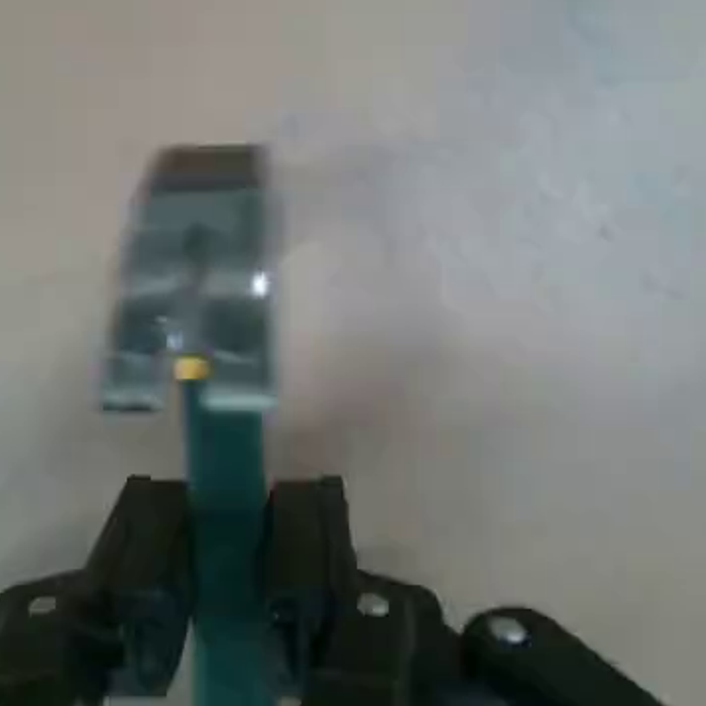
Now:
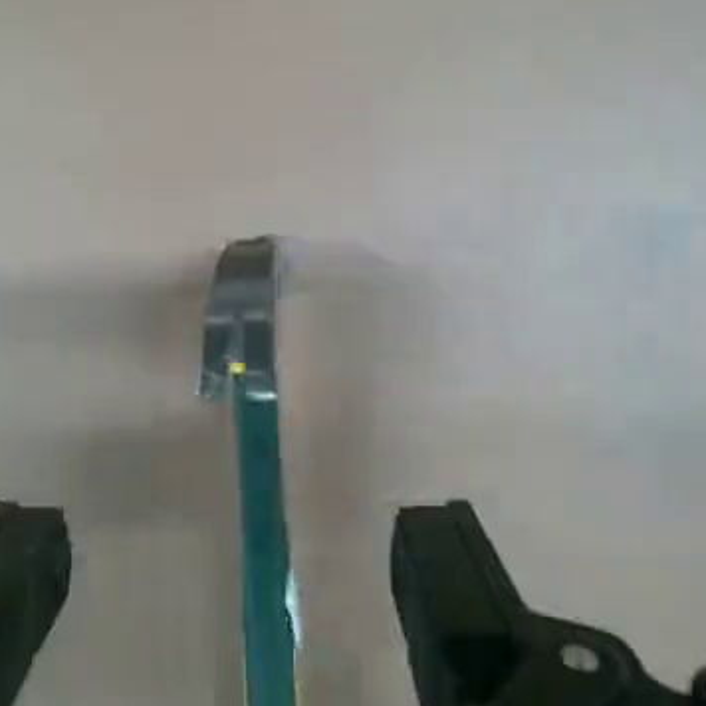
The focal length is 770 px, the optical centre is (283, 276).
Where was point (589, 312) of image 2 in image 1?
[522, 168]
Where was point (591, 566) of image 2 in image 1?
[686, 567]
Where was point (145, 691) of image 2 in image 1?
out of view
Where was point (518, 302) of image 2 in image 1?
[409, 193]
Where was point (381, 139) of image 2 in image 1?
[122, 35]
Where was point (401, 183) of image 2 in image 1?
[172, 85]
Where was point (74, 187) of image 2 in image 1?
out of view
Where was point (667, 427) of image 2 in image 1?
out of view
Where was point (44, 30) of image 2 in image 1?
out of view
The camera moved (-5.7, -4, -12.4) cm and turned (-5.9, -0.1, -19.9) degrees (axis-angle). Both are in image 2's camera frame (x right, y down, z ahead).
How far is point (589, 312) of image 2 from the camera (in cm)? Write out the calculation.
In image 1: (522, 168)
Lens distortion: small
Corrected for the turn = (522, 168) rotated by (5.9, 0.1, 19.9) degrees = (563, 177)
Shift in y = 177 - 312 = -135 px
Pixels from centre = 177 - 276 = -99 px
Depth = (focal length × move down - pixels from centre × move ahead) / shift = (770 × (-4) - (-99) × (-12.4)) / (-135) = (-3080 - 1227.6) / (-135) = -4307.6 / (-135) = 31.9 cm
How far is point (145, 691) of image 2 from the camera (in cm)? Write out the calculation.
In image 1: out of view, so can't triangulate
Depth ≈ 33.0 cm
